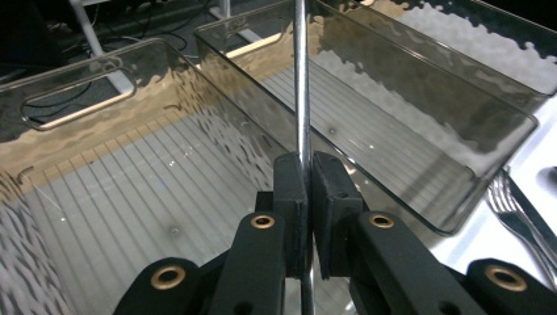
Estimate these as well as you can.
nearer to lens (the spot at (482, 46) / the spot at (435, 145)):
The spot at (435, 145).
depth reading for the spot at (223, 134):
247 millimeters.
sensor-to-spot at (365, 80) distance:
325 millimeters.
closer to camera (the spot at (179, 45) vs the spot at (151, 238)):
The spot at (151, 238).
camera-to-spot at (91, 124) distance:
254 millimeters.
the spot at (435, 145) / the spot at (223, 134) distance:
216 millimeters.
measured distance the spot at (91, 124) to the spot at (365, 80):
283 millimeters.
